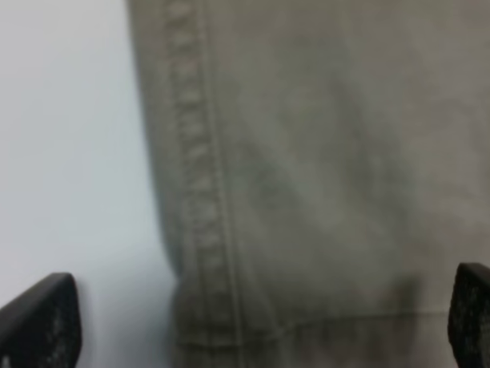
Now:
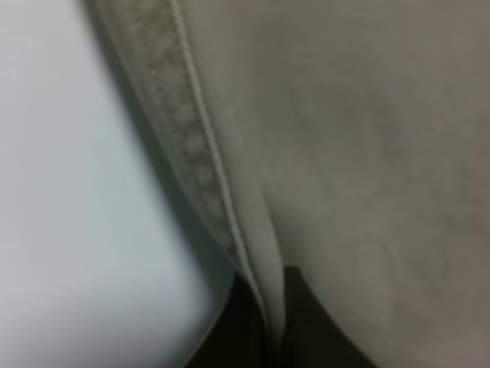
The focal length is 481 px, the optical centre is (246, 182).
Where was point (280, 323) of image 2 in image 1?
on the gripper
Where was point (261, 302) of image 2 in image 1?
on the gripper
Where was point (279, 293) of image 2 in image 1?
on the gripper
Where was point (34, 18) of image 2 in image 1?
out of view
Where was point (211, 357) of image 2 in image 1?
on the gripper
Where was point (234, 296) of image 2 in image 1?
on the gripper
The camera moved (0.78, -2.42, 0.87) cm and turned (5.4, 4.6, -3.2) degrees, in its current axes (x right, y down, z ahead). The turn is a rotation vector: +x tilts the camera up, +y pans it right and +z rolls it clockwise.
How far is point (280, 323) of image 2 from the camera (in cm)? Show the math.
In image 1: it moves with the camera, so can't triangulate
Depth by eye ≈ 9.5 cm
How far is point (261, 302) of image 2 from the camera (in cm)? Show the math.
In image 1: it moves with the camera, so can't triangulate
Depth by eye ≈ 9.8 cm
